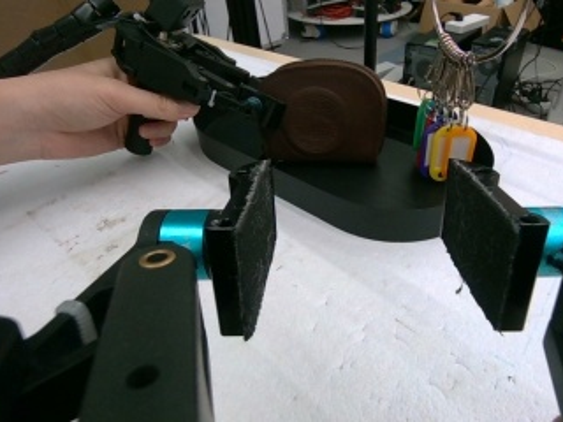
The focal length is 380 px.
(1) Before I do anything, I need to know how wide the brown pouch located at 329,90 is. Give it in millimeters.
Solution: 81
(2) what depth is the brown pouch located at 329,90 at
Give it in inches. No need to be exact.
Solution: 12
